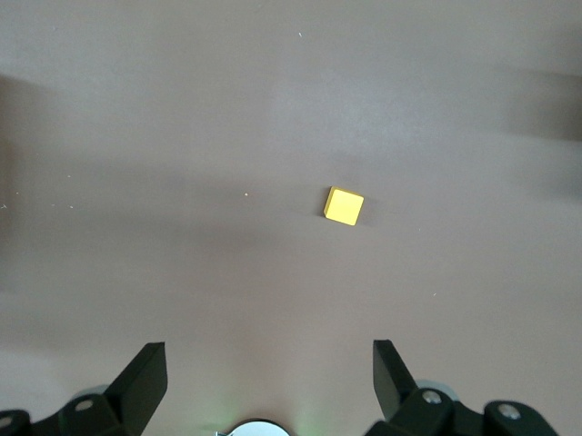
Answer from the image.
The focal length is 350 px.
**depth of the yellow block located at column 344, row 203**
roughly 56.6 cm

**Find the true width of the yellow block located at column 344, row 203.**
roughly 5.3 cm

